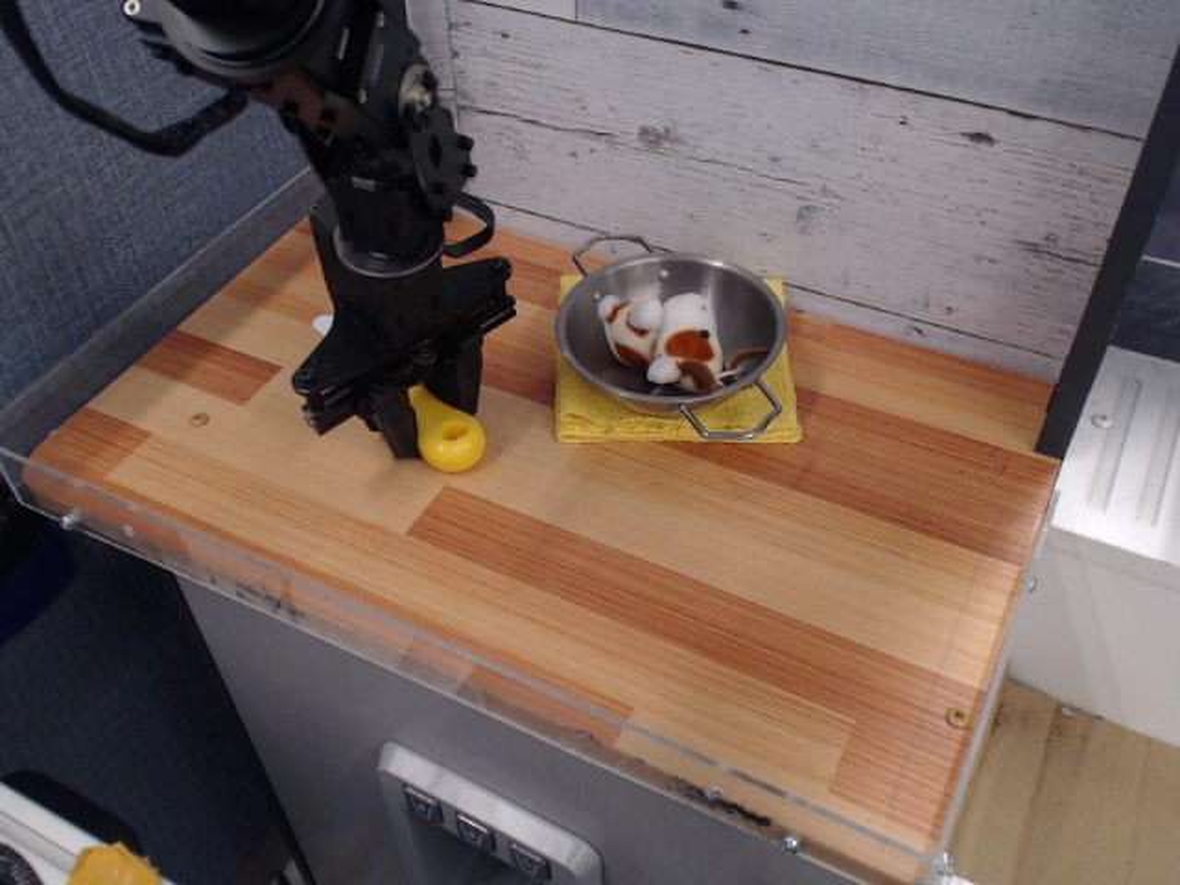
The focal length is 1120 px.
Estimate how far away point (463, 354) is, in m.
0.46
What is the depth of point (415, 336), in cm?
43.6
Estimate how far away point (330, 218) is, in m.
0.42
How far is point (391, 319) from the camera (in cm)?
42.0
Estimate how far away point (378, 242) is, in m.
0.40
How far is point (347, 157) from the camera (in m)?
0.38
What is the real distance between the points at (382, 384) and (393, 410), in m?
0.01
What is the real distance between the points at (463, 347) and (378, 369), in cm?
3.7
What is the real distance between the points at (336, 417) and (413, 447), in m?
0.04
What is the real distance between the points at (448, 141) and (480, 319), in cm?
9.9
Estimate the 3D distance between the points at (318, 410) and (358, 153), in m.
0.10
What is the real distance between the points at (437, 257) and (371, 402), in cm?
7.1
